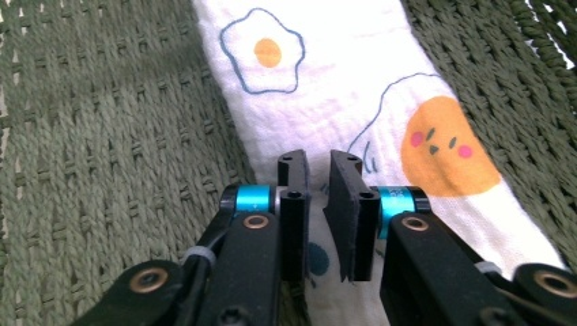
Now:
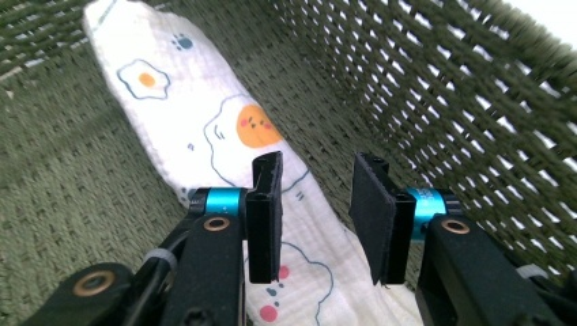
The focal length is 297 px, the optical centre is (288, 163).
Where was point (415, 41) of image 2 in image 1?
out of view
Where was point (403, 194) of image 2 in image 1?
on the gripper
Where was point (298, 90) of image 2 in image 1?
[532, 144]
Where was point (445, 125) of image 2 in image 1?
out of view
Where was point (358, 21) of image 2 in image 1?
out of view
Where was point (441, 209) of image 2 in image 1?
on the gripper
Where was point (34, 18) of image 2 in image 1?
out of view
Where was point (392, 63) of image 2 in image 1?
out of view
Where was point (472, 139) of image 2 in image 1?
out of view
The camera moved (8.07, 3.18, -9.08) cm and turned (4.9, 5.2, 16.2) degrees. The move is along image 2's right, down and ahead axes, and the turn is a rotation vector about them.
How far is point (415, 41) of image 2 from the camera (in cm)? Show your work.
Match in image 1: out of view, so can't triangulate
Depth ~ 13.8 cm
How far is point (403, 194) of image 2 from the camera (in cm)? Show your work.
Match in image 1: it moves with the camera, so can't triangulate
Depth ~ 7.7 cm
